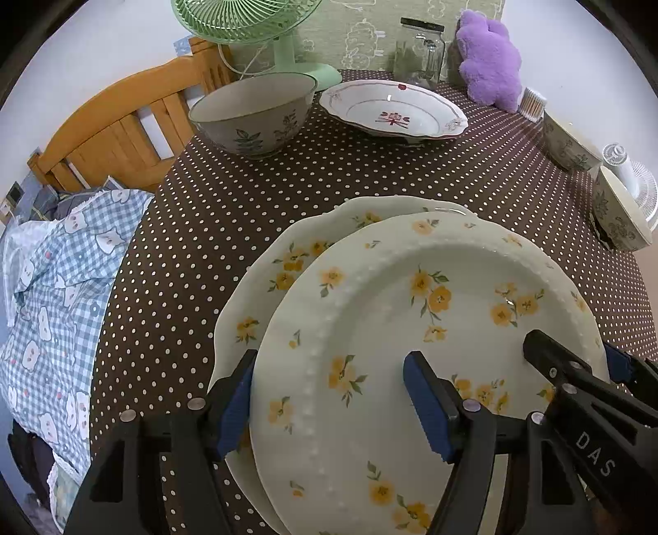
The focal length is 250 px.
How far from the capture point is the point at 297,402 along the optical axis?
0.297 feet

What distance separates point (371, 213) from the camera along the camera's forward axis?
147 millimetres

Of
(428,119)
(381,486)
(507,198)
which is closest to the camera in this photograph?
(381,486)

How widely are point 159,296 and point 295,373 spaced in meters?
0.139

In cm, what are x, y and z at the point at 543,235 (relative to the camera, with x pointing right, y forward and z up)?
(20.9, 18.1, 5.1)

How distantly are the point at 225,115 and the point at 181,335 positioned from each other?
218 millimetres

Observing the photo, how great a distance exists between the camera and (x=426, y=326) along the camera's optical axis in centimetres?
12.9

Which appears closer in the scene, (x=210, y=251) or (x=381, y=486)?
(x=381, y=486)

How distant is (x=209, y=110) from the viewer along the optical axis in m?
0.186

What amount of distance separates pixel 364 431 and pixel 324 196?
171 mm

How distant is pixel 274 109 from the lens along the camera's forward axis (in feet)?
0.509

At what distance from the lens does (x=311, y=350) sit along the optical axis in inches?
4.01

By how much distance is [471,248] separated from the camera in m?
0.125

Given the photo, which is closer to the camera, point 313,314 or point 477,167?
point 313,314

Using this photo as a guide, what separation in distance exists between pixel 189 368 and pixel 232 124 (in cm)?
18.0

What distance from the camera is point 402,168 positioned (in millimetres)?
214

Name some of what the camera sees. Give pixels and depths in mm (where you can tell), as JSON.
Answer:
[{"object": "bench", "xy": [130, 140]}, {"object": "red-flowered dish", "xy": [391, 107], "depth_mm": 265}, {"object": "green fan", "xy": [246, 24]}]

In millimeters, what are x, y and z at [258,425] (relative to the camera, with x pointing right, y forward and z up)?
(-28, 85, -54)
